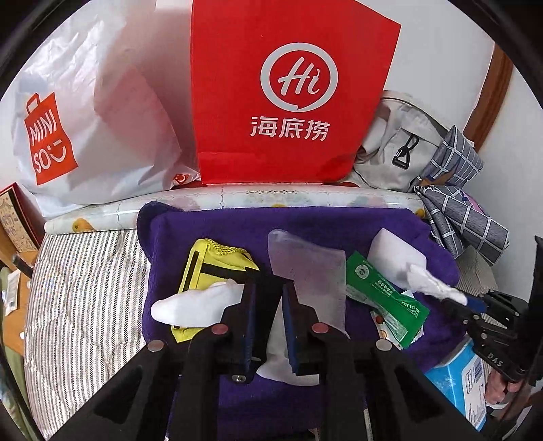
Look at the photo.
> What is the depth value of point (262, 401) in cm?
It's about 13.5 centimetres away.
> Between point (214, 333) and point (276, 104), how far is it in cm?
Just about 22.1 centimetres.
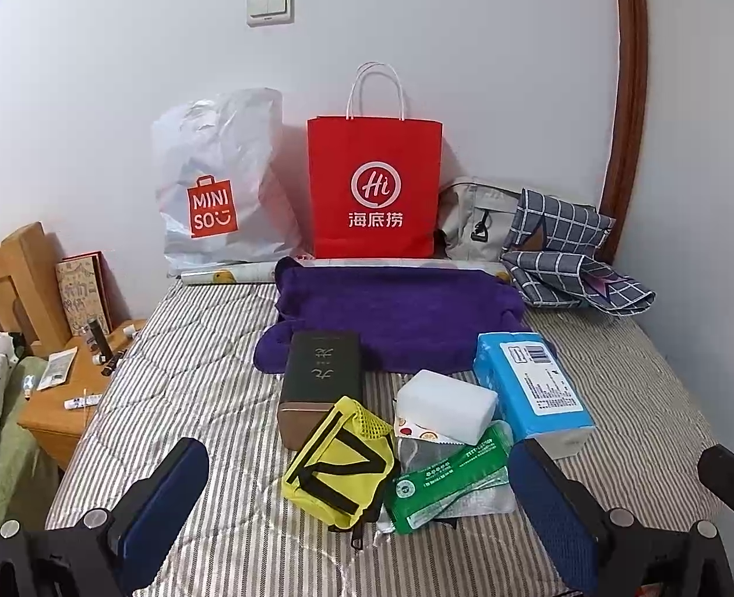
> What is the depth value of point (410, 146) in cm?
It's about 57.3 centimetres away.
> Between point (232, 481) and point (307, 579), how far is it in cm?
Just about 12.3 centimetres.
